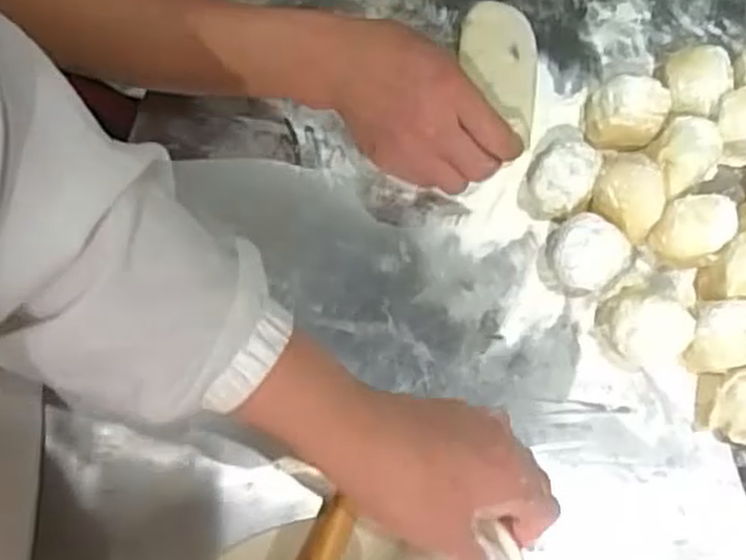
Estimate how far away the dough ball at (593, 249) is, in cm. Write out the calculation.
Opposite edges: (543, 256), (632, 256)
Real span ~ 6.0 cm
Span in the image = 632 - 543 = 89 px
Focal length ~ 820 px
Depth = focal length * real span / span in the image = 820 * 6.0 / 89 = 55.3 cm
